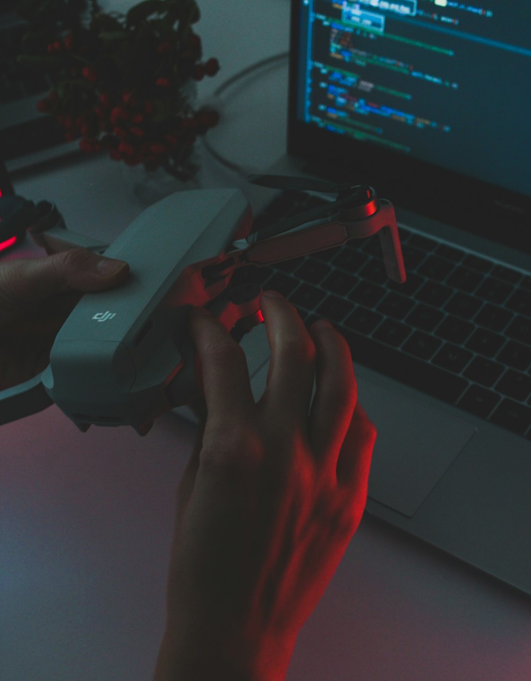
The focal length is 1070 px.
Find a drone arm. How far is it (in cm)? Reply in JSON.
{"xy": [332, 240], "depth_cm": 52.6}
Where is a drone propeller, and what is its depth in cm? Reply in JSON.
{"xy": [297, 183], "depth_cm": 53.2}
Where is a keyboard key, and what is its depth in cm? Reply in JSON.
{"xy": [404, 368], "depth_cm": 65.2}
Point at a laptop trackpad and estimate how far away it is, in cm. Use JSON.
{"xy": [408, 446], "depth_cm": 61.6}
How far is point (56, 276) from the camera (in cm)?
58.8
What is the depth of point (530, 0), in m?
0.619
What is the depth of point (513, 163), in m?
0.688
